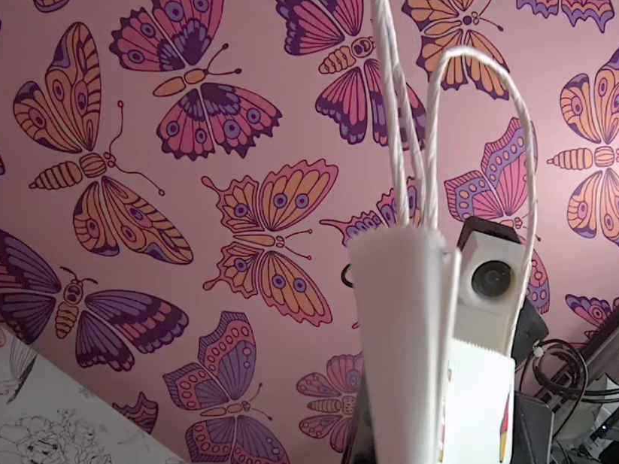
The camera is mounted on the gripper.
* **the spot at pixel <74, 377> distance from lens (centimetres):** 83.1
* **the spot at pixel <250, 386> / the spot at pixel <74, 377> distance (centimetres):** 25.3
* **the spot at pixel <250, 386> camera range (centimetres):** 81.2
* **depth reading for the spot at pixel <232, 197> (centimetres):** 76.6
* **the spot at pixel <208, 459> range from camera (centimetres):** 83.7
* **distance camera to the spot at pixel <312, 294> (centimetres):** 77.9
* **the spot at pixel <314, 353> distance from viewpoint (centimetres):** 79.4
